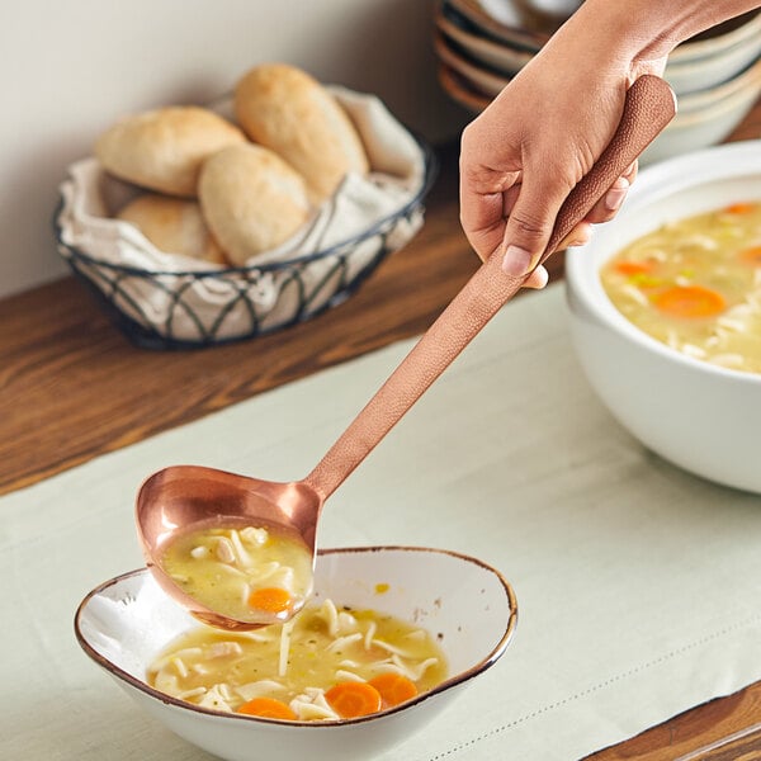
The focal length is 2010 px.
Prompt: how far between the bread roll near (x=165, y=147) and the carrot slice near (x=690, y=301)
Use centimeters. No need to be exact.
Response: approx 36 cm

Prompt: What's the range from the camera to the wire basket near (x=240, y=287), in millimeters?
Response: That's 1267 mm.

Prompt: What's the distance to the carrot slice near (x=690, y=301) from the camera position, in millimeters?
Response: Depth: 1191 mm.

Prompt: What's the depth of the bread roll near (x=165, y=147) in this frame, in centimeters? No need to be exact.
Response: 131 cm from the camera.

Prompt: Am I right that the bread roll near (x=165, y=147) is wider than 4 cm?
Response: Yep

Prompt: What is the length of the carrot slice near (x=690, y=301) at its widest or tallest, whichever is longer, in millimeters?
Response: It measures roughly 43 mm.

